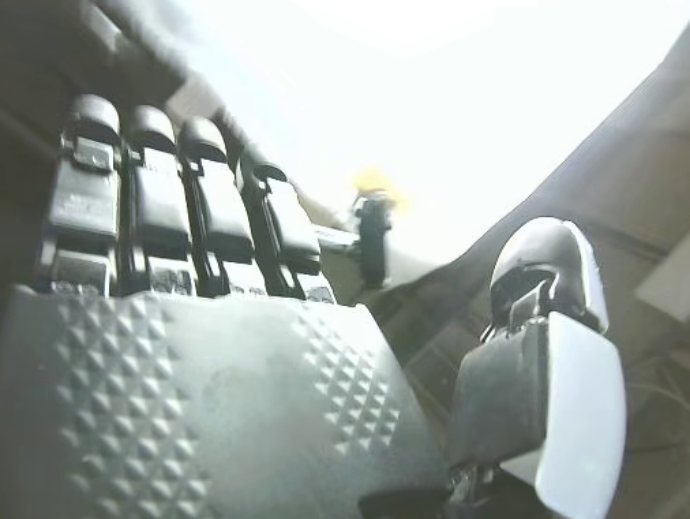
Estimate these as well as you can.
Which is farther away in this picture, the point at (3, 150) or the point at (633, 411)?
The point at (633, 411).
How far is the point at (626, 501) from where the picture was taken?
~1.7 metres.
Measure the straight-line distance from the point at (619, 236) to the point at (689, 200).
~0.3 metres.
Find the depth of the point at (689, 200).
~1.9 metres.
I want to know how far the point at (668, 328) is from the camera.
~1.8 metres.
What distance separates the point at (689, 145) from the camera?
~1.9 metres.
